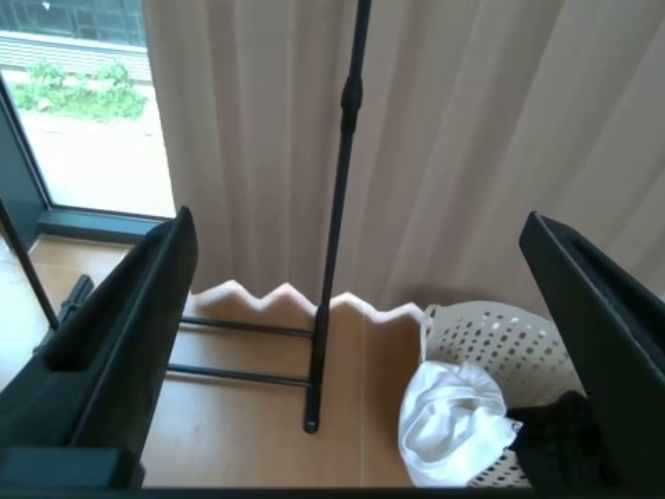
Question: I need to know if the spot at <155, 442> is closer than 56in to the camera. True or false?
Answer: True

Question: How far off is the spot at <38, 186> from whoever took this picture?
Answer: 1510mm

